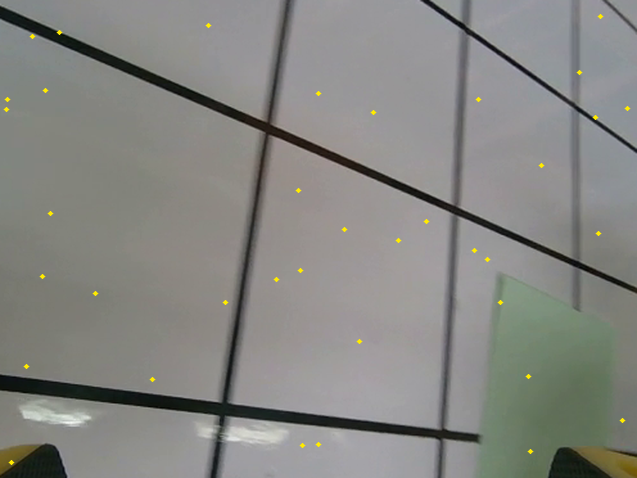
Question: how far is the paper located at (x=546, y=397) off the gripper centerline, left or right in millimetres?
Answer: right: 121mm

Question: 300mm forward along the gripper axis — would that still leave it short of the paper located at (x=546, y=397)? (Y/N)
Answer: N

